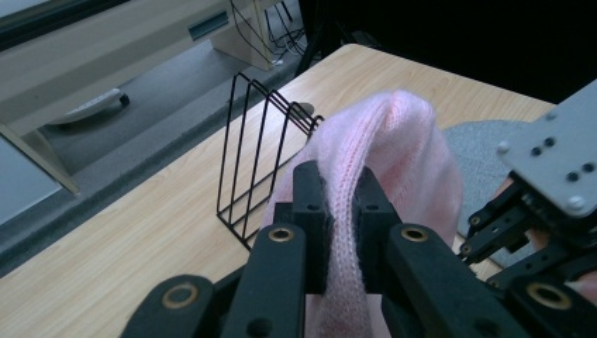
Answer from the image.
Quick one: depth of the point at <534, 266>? Looks like 186 millimetres.
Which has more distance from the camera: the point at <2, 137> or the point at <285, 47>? The point at <285, 47> is deeper.
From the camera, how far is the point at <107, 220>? Roughly 445 millimetres.
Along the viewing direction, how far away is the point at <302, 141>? That's 501 millimetres.
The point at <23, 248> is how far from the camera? It's 1173 millimetres away.
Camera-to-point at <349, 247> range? About 82 millimetres.
